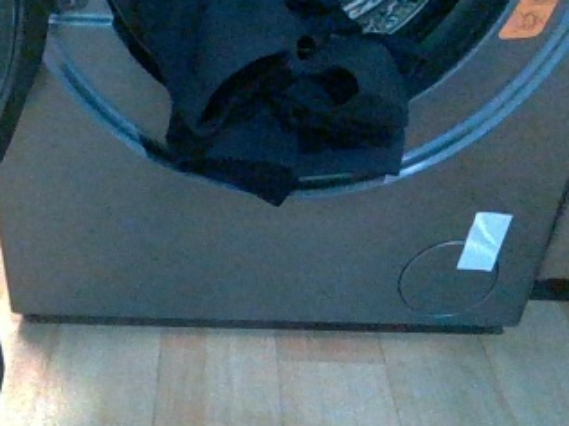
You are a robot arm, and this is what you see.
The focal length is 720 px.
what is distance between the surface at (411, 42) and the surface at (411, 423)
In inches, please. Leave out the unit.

16.3

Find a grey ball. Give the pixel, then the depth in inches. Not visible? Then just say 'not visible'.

not visible

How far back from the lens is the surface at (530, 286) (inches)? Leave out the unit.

36.0

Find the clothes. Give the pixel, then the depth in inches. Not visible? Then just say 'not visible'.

(265, 88), 25.2 inches

